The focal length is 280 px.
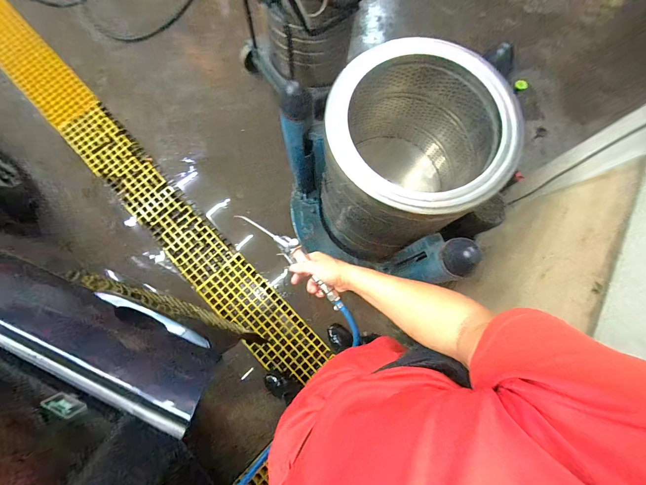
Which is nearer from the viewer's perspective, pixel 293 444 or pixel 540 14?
pixel 293 444

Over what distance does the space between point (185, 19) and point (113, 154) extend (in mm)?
940

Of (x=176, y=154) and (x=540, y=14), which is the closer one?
(x=176, y=154)

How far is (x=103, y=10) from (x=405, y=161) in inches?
74.07

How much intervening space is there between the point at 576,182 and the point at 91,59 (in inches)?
95.40

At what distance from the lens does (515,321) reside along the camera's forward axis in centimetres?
27.7

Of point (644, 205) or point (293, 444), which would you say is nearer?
point (293, 444)

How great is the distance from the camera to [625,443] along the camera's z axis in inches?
5.29

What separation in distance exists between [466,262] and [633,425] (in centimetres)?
55.1

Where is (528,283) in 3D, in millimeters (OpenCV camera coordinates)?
(567, 114, 779)

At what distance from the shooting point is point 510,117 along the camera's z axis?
0.716 m

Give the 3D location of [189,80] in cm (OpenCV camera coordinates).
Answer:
(-87.5, -105.7, 185.2)

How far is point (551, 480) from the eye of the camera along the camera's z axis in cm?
14.1

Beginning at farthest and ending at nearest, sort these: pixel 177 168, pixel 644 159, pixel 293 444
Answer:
1. pixel 177 168
2. pixel 644 159
3. pixel 293 444

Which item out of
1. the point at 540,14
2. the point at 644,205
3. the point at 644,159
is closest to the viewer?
the point at 644,205

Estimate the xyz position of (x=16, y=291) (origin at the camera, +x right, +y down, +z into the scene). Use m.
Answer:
(-0.723, 0.115, 0.668)

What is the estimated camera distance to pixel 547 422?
16.1cm

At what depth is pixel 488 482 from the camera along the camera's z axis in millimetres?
157

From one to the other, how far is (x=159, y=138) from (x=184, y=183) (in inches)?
10.55

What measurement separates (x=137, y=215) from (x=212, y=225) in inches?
15.46

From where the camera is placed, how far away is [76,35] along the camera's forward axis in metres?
1.591

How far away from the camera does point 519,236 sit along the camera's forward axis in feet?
2.942

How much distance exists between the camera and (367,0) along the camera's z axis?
198.5 cm
